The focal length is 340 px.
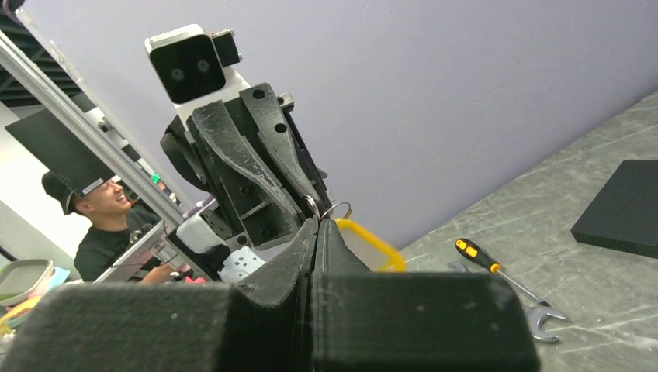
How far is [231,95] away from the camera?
244 millimetres

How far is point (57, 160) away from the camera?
0.791m

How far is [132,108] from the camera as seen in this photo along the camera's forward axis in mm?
663

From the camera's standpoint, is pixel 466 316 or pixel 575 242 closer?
pixel 466 316

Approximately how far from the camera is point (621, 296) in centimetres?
39.6

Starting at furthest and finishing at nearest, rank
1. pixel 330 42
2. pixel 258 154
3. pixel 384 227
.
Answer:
pixel 384 227 → pixel 330 42 → pixel 258 154

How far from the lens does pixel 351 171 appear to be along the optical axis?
713 millimetres

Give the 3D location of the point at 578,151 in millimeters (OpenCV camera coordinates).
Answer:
(469, -64, 642)

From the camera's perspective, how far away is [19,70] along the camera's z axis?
610 mm

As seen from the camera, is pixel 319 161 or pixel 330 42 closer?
pixel 330 42

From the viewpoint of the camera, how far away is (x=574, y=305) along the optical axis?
42.1 centimetres

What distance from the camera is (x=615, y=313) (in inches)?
15.15

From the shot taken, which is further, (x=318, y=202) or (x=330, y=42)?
(x=330, y=42)

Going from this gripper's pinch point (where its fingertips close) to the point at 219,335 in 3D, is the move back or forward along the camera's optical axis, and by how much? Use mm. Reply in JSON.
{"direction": "back", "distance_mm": 117}

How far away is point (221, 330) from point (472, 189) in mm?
768

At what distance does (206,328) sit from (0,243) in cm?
346.3

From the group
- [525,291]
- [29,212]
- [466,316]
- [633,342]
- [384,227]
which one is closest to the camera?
[466,316]

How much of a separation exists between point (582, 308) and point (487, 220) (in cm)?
25.6

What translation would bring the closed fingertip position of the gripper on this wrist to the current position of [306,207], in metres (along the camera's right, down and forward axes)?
(-0.008, -0.008, 0.011)

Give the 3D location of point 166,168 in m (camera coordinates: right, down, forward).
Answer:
(-0.357, -0.034, 0.709)

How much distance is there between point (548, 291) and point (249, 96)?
469 millimetres

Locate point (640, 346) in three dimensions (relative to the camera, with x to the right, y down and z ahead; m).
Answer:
(0.318, 0.168, 0.348)

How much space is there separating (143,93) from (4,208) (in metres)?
2.637

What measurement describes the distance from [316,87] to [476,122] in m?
0.331

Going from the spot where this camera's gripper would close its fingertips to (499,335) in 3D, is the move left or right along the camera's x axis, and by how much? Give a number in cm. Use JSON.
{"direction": "right", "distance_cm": 2.0}

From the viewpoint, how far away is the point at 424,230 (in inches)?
30.15

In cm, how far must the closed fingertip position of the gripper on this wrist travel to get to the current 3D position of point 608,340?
40.9
